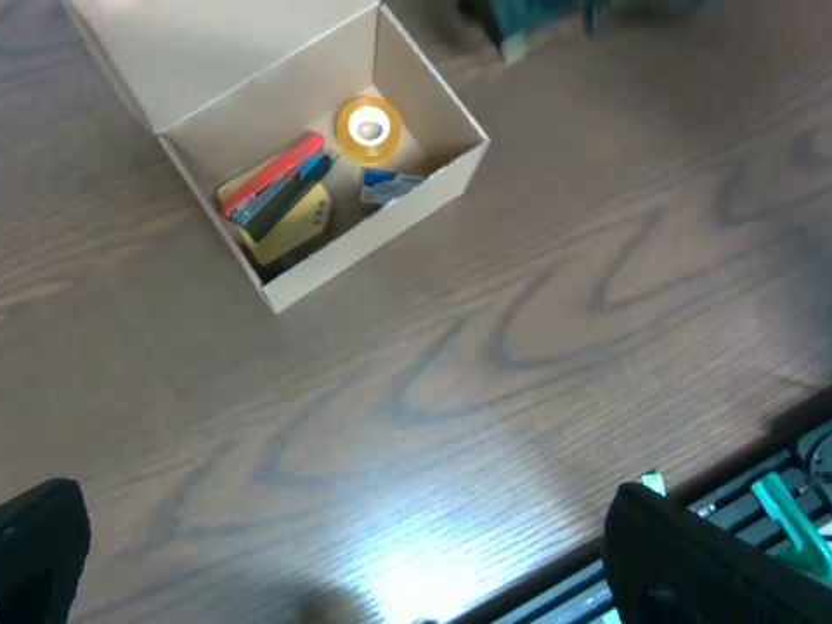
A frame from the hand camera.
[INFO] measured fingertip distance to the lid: 407 millimeters.
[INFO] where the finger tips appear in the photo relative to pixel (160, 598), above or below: Above.
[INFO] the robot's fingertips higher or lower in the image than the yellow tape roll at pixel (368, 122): Lower.
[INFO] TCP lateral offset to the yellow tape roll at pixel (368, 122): 24 millimeters to the right.
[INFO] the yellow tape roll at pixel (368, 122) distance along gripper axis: 441 millimeters.
